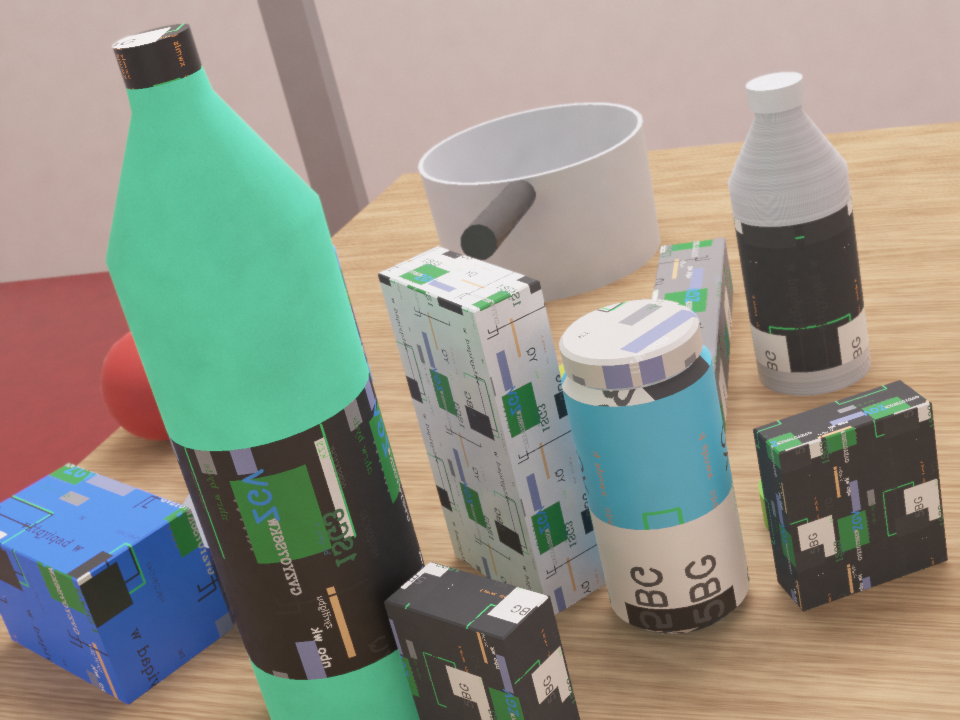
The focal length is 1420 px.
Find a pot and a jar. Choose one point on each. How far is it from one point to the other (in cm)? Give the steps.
Pot: at (566, 207), depth ≈ 99.2 cm
Jar: at (655, 464), depth ≈ 60.1 cm
Gap across the image ≈ 15.2 cm
Depth gap = 99.2 - 60.1 = 39.1 cm
Distance = sqrt(gap across the image^2 + depth gap^2) = sqrt(15.2^2 + 39.1^2) = 42.0 cm
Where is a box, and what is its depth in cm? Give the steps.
Pixel: (852, 493)
Edge pixels: (825, 405), (884, 582)
Size in pixels = sqrt((884 - 825)^2 + (582 - 405)^2) = 187 px
Real size ≈ 8.8 cm
Distance = focal length * real size / size in pixels = 1420 * 8.8 / 187 = 66.8 cm
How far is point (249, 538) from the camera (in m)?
0.58
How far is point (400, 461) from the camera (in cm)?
85.4
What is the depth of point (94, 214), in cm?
418.9
